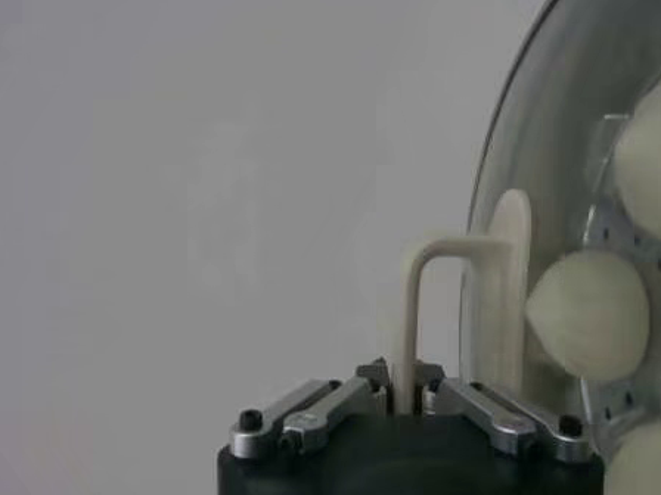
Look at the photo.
In this image, the depth of the point at (x=102, y=143) is roughly 529mm.
Relative to the camera, the point at (x=484, y=123) sits at a depth of 500mm.
The range from the camera to the point at (x=437, y=268) is 520mm.
The camera sees the point at (x=300, y=289) at a depth of 524mm.
The distance between the camera and the point at (x=45, y=142) comes out to 533mm.
Judging by eye, the point at (x=158, y=302) is 533mm from the camera.
